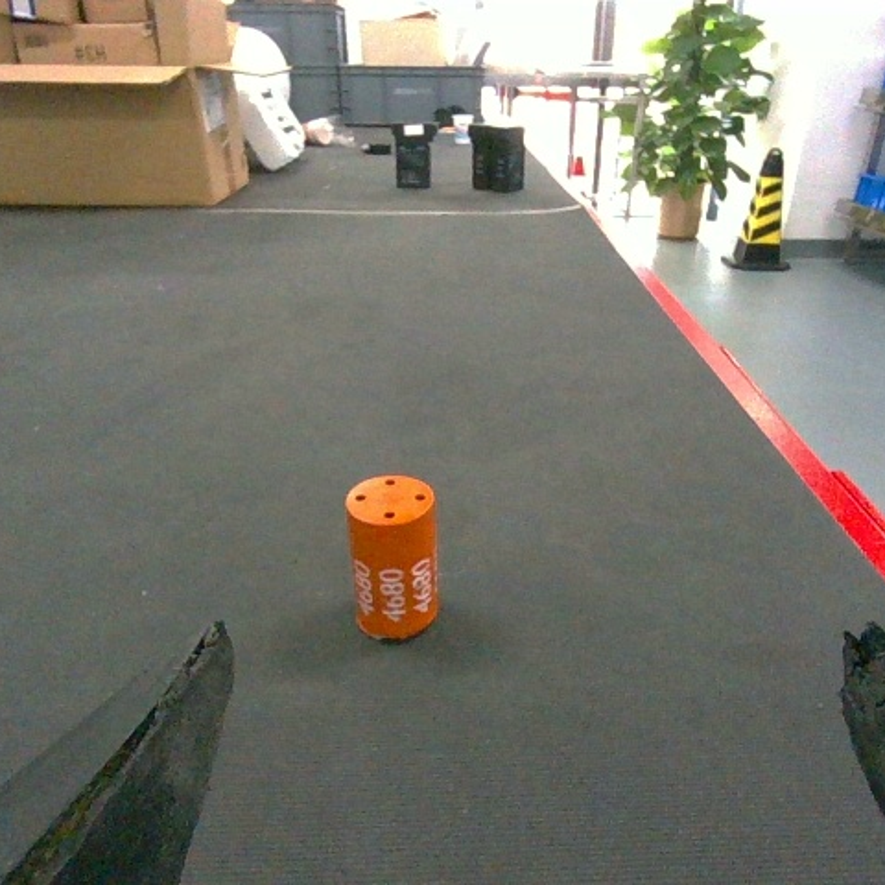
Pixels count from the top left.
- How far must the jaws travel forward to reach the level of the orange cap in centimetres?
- 21.6 cm
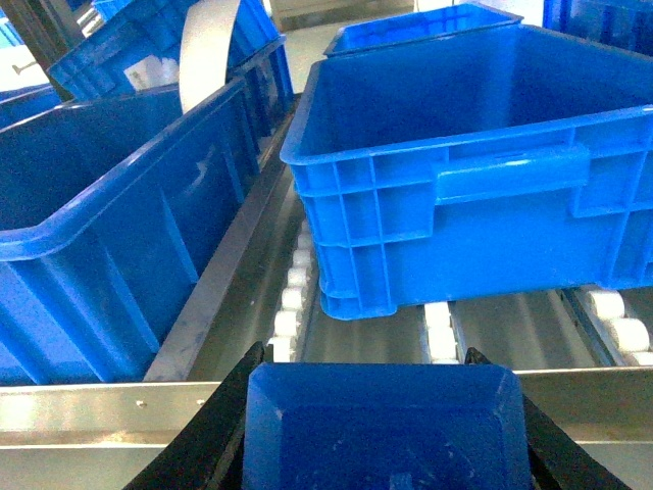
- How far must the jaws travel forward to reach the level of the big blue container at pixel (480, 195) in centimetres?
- 19.5 cm
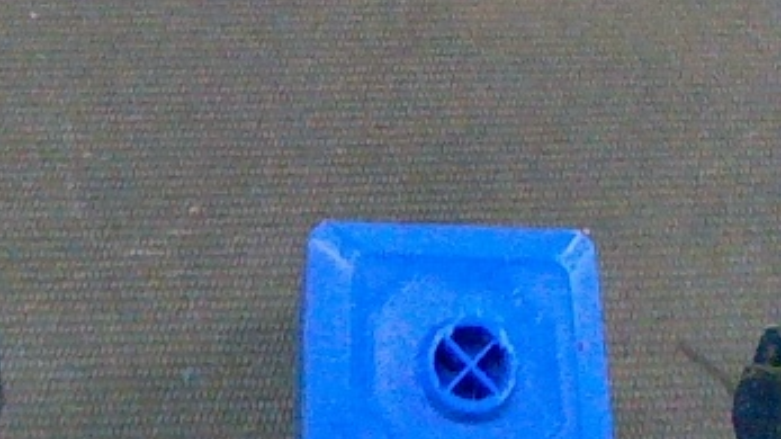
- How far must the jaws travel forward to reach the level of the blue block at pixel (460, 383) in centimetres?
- 1.6 cm
